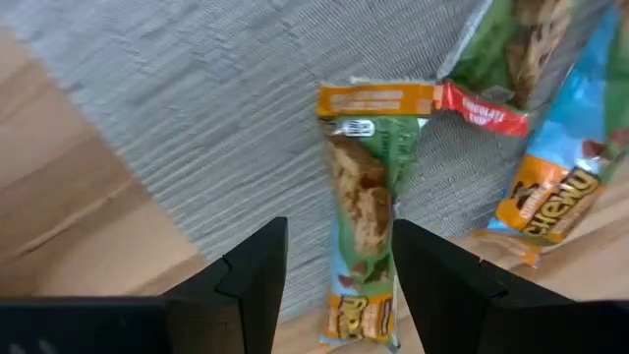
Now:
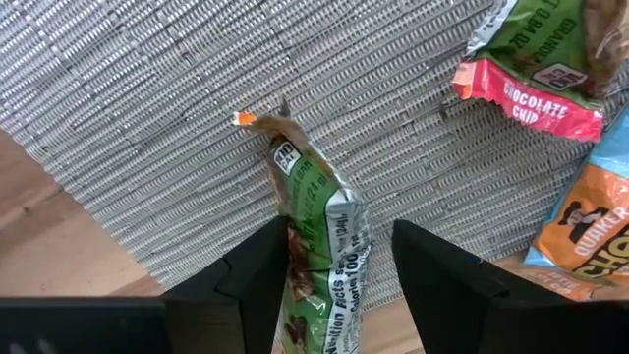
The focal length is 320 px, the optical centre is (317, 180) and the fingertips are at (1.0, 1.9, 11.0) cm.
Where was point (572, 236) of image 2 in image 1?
[518, 205]
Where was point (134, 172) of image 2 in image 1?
[197, 167]
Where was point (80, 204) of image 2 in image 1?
[151, 194]
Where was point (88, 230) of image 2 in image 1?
[155, 216]
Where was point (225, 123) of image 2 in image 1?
[269, 129]
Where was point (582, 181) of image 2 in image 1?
[523, 167]
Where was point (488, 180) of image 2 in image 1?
[459, 169]
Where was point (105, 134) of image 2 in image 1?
[179, 138]
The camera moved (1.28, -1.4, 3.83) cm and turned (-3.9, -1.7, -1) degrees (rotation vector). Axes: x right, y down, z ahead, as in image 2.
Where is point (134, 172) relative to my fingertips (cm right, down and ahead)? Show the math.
Match in image 1: (197, 167)
Lens distortion: small
Corrected for the turn = (197, 167) rotated by (3.9, 1.7, 1) degrees = (208, 143)
Shift in x = 208 − 134 = 74 px
Pixels from centre = 208 − 317 = -109 px
Depth = (focal length × move right − pixels from centre × move ahead) / shift = (320 × 1.28 − (-109) × 3.83) / 74 = (409.6 − (-417.47)) / 74 = 827.07 / 74 = 11.2 cm
Right of the camera = (x − centre x) × depth / focal length = (134 − 317) × 11.2 / 320 = -6.4 cm
Down from the camera = (y − centre y) × depth / focal length = (172 − 180) × 11.2 / 320 = -0.3 cm
Offset = (right, down, depth) − fingertips = (-6.4, -0.3, 11.2) − (1.0, 1.9, 11.0) = (-7.4, -2.2, 0.2) cm
Would closing now pinch that exact spot? no
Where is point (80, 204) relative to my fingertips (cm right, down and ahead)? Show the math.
Match in image 1: (151, 194)
Lens distortion: small
Corrected for the turn = (151, 194) rotated by (3.9, 1.7, 1) degrees = (163, 169)
Shift in x = 163 − 80 = 83 px
Pixels from centre = 163 − 317 = -154 px
Depth = (focal length × move right − pixels from centre × move ahead) / shift = (320 × 1.28 − (-154) × 3.83) / 83 = (409.6 − (-589.82)) / 83 = 999.42 / 83 = 12.0 cm
Right of the camera = (x − centre x) × depth / focal length = (80 − 317) × 12.0 / 320 = -8.9 cm
Down from the camera = (y − centre y) × depth / focal length = (204 − 180) × 12.0 / 320 = 0.9 cm
Offset = (right, down, depth) − fingertips = (-8.9, 0.9, 12.0) − (1.0, 1.9, 11.0) = (-9.9, -1.0, 1.0) cm
Would closing now pinch that exact spot? no
